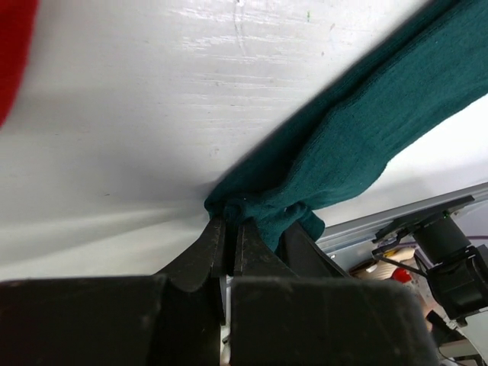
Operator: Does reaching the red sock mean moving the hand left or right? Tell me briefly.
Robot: Left, as far as I can tell.
